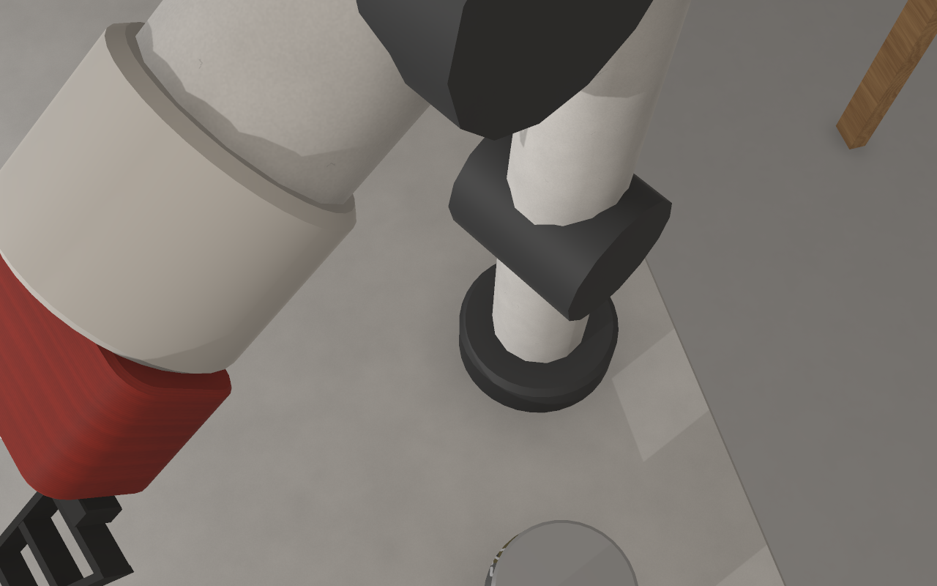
In terms of distance to the camera, between the spot at pixel (585, 433) and the spot at pixel (633, 222) the larger belongs to the spot at pixel (585, 433).
The direct distance between the spot at pixel (601, 85) and the spot at pixel (512, 386) works out to 26.0 cm.
Of the spot at pixel (601, 85) and the spot at pixel (768, 130), the camera is farther from the spot at pixel (768, 130).
